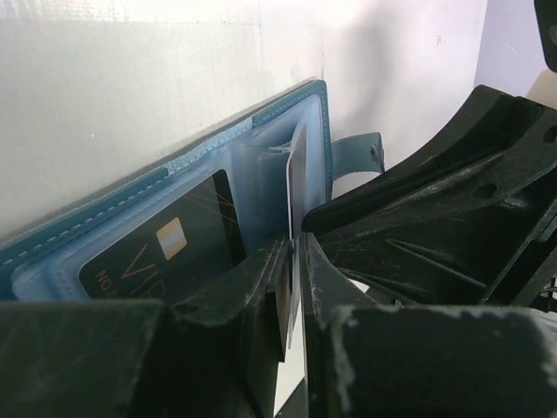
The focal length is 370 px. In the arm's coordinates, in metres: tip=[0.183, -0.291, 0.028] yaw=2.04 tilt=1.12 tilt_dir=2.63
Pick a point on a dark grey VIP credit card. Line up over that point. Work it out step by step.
Dark grey VIP credit card: at (189, 243)
Where the gripper would land: (251, 223)
Error right in the image ≈ -0.040 m
Error up in the image ≈ 0.011 m, after correcting for the viewing angle (in raw pixels, the point is below the landing spot)
Image right, in the arm's axes = (cos(yaw), sin(yaw)) = (cos(2.04), sin(2.04)) = (-0.452, 0.892)
Image up, in the arm's axes = (-sin(yaw), cos(yaw)) = (-0.892, -0.452)
Move = error right * image right + error up * image up = -0.040 * (-0.452, 0.892) + 0.011 * (-0.892, -0.452) = (0.008, -0.041) m
Goal = tip + move = (0.183, -0.291) + (0.008, -0.041) = (0.191, -0.332) m
Length of the move = sqrt(0.008^2 + (-0.041)^2) = 0.042 m
Lined up before moving (within 0.02 m)? 0.042 >= 0.02, so no
